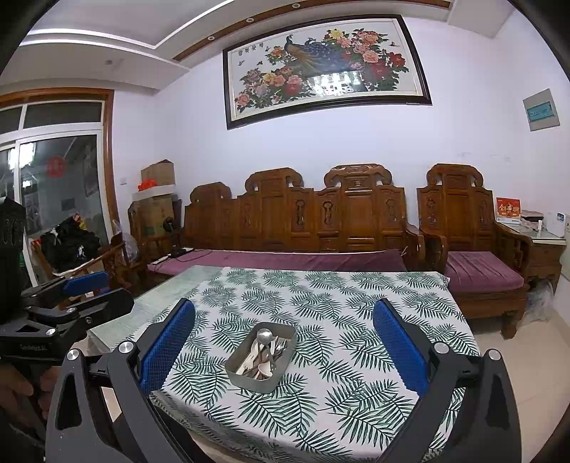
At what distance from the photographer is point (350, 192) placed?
1.580m

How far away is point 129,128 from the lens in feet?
6.133

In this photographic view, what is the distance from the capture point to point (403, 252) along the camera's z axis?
1.317 m

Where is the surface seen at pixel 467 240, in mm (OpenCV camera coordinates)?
(1380, 0, 1215)

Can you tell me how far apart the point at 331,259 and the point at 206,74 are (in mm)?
2269

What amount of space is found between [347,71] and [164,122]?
2.157 m

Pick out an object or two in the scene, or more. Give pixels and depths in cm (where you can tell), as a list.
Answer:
- rectangular metal tin [245,376]
- spoon [263,334]: 55.8 cm
- leaf-print cloth [349,302]: 74.3 cm

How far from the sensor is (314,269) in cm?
134.2

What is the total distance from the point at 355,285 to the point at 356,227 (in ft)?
2.612

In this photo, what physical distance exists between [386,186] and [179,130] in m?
2.220

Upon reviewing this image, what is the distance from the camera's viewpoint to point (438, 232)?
1328mm

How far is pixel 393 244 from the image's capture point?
1.454 m

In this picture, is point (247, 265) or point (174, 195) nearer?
point (247, 265)

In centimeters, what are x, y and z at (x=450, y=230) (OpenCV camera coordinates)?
(123.3, -7.1, 128.4)

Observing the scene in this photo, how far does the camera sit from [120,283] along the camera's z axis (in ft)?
3.988

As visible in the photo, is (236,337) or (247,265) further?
(247,265)

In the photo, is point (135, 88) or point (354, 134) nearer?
point (354, 134)

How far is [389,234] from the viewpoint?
146.9 cm
